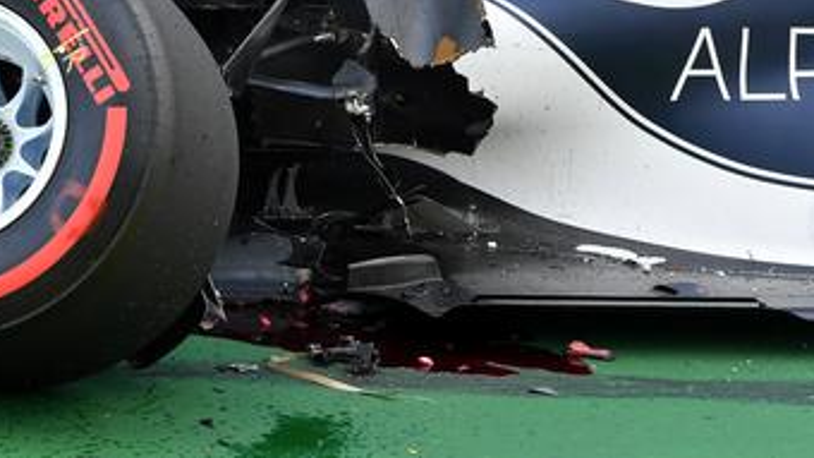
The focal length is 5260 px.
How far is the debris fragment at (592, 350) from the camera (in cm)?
961.7
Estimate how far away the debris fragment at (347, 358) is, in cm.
936.7
